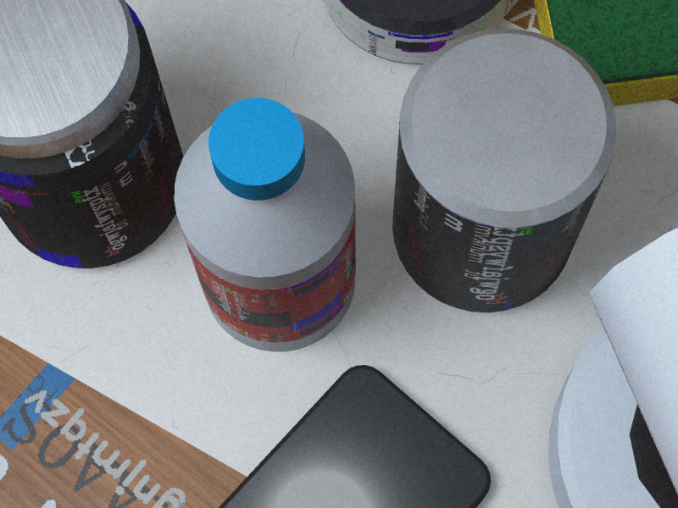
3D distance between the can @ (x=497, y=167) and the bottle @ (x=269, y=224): 7.9 cm
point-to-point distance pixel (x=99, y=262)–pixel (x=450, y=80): 17.1 cm
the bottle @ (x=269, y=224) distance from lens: 46.0 cm
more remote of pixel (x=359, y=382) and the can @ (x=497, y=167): Pixel (x=359, y=382)
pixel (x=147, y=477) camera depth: 55.2 cm
